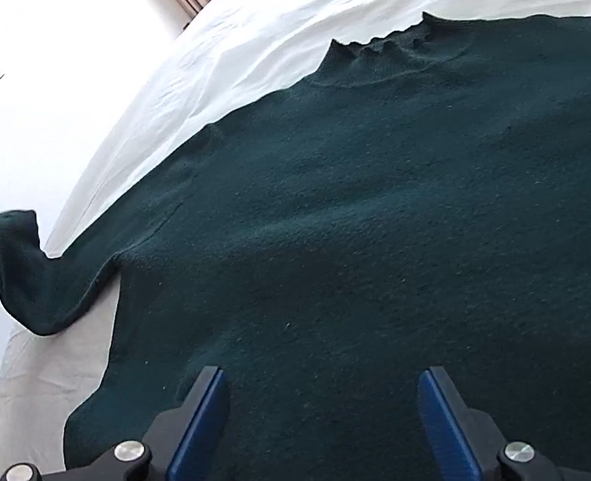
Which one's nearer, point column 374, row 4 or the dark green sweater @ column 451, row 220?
The dark green sweater @ column 451, row 220

